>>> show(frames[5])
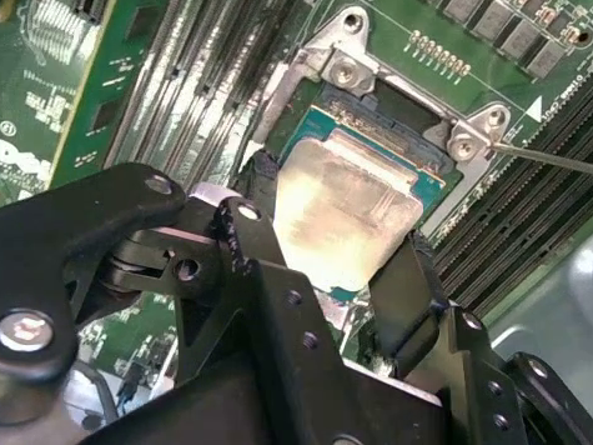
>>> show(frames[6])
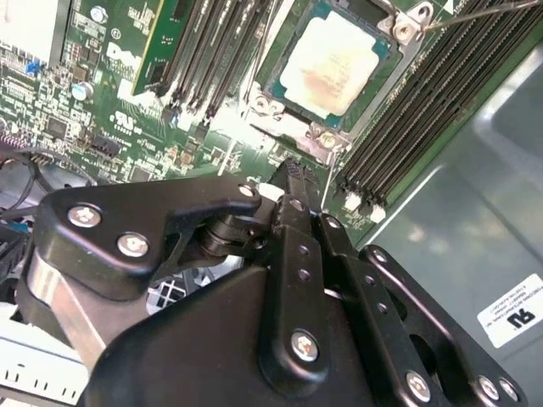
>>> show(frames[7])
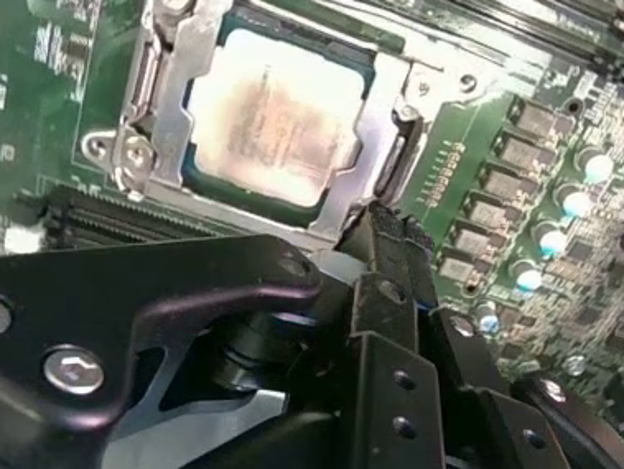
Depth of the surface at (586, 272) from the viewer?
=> about 212 mm
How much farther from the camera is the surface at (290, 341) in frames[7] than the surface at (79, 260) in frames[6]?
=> 46 mm
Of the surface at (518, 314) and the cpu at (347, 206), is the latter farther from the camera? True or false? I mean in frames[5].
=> false
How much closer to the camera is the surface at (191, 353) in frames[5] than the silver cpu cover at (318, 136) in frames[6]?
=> 106 mm
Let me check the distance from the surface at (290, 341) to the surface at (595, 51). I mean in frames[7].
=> about 124 mm
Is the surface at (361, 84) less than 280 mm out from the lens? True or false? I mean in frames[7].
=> true
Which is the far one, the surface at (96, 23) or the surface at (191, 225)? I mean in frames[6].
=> the surface at (96, 23)
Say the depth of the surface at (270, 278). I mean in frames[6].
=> about 82 mm
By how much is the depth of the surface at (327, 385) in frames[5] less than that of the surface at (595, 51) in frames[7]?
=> 106 mm
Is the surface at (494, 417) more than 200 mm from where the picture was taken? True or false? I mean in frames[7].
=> false
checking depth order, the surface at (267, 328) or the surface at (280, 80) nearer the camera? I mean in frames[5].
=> the surface at (267, 328)
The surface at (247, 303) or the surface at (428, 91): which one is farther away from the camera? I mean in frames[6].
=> the surface at (428, 91)
